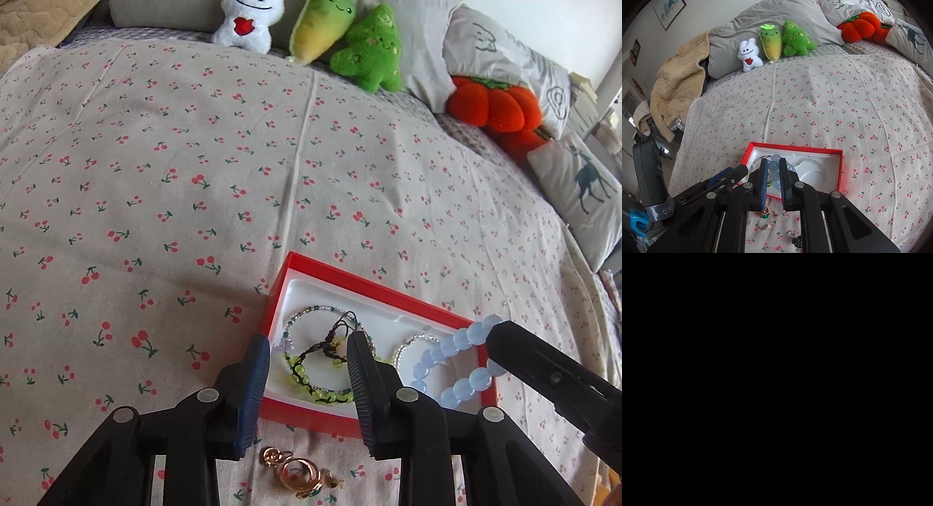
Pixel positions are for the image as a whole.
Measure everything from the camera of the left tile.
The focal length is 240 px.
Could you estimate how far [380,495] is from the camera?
0.499 feet

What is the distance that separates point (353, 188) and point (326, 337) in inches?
7.64

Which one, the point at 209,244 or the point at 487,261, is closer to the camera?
the point at 209,244

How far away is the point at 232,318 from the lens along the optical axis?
0.629ft

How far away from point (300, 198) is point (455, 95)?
2.266ft

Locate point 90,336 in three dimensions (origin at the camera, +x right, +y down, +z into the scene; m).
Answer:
(-0.145, 0.050, 0.140)

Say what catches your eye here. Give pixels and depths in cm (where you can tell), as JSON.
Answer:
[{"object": "pale blue bead bracelet", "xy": [453, 363]}, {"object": "green bead bracelet", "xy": [309, 386]}, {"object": "deer-print cushion", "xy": [583, 187]}, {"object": "thin multicolour bead bracelet", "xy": [311, 311]}, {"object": "cherry-print bedspread", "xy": [195, 175], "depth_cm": 24.3}]

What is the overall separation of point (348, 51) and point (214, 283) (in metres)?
0.532

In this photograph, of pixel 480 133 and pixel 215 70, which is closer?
pixel 215 70

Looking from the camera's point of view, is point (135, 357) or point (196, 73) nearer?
point (135, 357)

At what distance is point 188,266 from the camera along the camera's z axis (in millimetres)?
197

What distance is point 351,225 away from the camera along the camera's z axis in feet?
0.895

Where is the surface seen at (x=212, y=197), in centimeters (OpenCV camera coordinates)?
(-8.8, -5.7, 23.7)

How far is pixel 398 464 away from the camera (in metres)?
0.170

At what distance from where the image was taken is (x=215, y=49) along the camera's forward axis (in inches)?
12.68

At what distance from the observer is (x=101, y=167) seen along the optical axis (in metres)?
0.212

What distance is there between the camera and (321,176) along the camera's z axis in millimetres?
305

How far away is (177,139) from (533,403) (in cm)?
51.8
